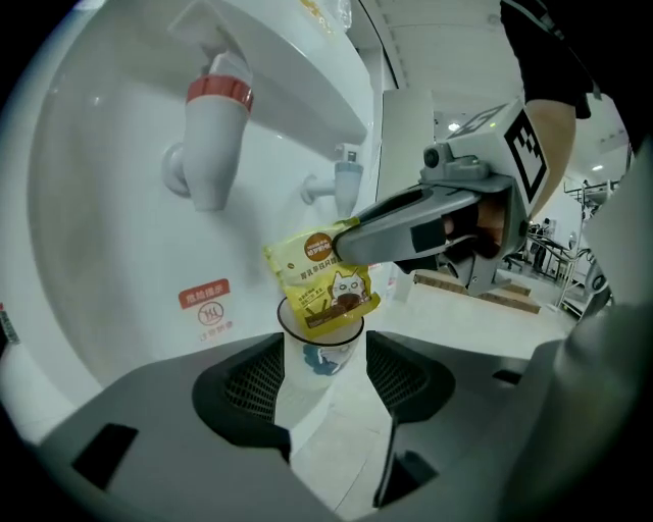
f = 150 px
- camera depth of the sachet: 12.4cm
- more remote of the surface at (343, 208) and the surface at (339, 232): the surface at (343, 208)
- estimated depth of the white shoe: no white shoe in this image
